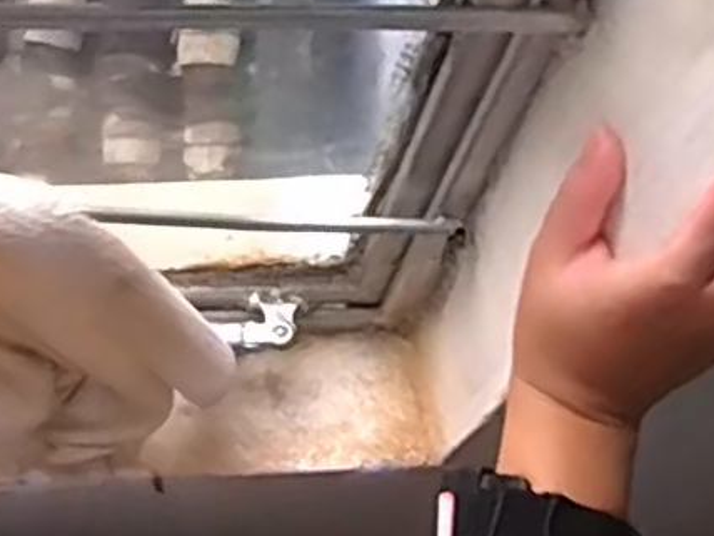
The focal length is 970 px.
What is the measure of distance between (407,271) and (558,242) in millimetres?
209

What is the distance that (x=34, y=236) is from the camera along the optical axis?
0.439 m

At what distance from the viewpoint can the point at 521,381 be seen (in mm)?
394

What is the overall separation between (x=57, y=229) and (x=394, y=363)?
279mm

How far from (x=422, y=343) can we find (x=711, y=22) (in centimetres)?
37.5

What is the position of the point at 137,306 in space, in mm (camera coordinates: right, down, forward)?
(-115, 20, 495)

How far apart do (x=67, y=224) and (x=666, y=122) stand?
26.0cm

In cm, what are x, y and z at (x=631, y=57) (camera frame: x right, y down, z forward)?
(8.8, -7.0, 34.5)

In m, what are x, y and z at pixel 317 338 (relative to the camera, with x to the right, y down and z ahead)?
(-0.028, 0.046, 0.648)

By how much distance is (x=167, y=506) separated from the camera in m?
1.252

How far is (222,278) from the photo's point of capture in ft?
2.010

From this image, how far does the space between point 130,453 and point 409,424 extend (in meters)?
0.179

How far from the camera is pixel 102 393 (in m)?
0.563

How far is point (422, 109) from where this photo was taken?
449mm

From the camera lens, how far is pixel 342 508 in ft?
4.262

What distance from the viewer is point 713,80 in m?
0.304

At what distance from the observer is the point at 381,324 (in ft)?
2.105
